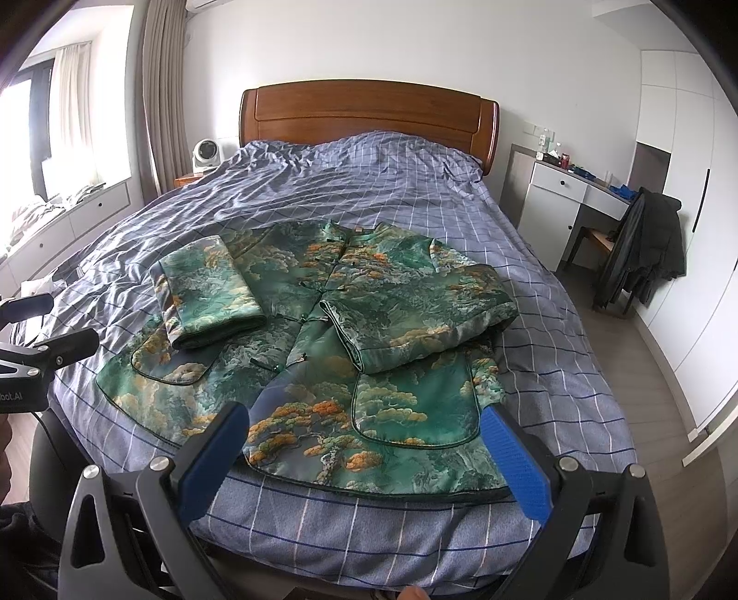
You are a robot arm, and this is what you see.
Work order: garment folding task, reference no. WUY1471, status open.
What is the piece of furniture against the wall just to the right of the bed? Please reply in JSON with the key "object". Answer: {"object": "white desk"}
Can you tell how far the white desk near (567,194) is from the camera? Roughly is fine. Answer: approximately 132 cm
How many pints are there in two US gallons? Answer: There are 16 US pints in two US gallons.
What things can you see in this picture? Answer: I can see a bed with a wooden headboard, a green patterned jacket, a white desk, a chair with a dark coat on it, white cabinets, curtains and gripper arms.
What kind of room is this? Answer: It is a bedroom with a window on the left and white cabinets on the right.
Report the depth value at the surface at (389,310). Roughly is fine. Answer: approximately 42 cm
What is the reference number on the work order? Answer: WUY1471
